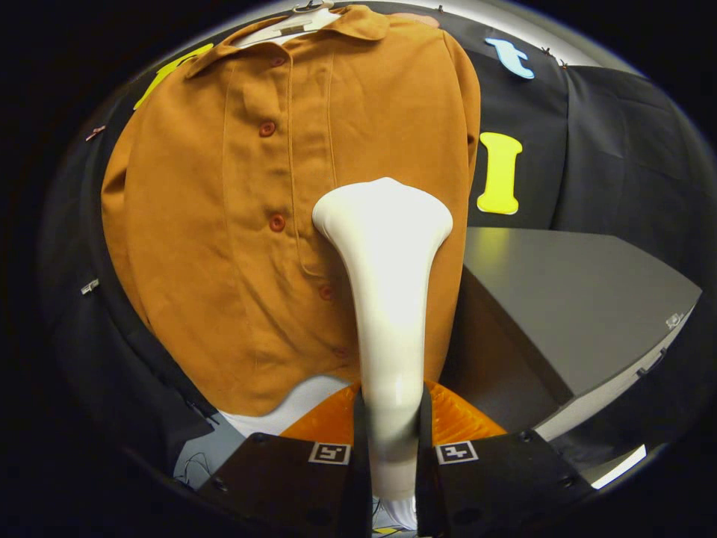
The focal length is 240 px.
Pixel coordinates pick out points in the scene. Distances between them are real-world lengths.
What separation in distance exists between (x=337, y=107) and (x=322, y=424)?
9.42 inches

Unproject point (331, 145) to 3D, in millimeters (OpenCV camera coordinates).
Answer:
(-25, -112, 170)

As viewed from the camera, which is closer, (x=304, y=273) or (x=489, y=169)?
(x=304, y=273)

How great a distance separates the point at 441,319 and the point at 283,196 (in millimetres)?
192

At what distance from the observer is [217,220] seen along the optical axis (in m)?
0.184

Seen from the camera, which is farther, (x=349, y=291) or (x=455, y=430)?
(x=349, y=291)

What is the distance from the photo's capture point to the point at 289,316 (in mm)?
219

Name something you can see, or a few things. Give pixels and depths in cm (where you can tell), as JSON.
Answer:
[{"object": "shirt", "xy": [270, 224], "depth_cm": 18.9}, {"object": "hanger", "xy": [304, 16]}, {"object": "garment steamer", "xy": [384, 299], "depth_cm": 11.8}]

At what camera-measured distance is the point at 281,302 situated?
8.41 inches

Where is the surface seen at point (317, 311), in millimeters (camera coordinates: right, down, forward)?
(-39, 44, 219)

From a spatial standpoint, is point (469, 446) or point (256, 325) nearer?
point (469, 446)

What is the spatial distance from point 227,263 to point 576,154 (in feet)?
3.587

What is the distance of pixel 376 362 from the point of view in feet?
0.362

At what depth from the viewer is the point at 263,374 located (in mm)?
239

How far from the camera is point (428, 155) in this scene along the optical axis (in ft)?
0.572

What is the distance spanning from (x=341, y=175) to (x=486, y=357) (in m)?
0.206

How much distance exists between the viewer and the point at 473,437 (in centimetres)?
6.6

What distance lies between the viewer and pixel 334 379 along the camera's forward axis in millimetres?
253
